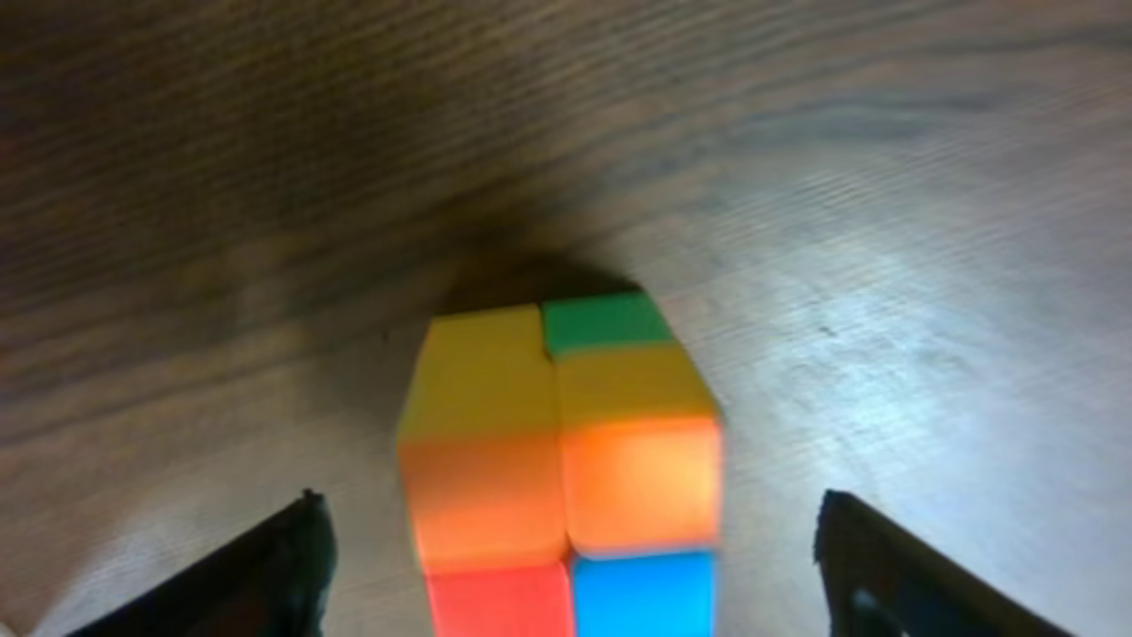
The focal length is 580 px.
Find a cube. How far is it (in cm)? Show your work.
Pixel: (642, 595)
Endpoints: (573, 594), (715, 594)
Apparent size = 715 - 573 = 142 px
Actual size ≈ 2.4 cm
Depth = focal length × actual size / apparent size = 580 × 2.4 / 142 = 9.8 cm
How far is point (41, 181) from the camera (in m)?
0.114
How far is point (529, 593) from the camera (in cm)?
9.2
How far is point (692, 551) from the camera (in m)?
0.091
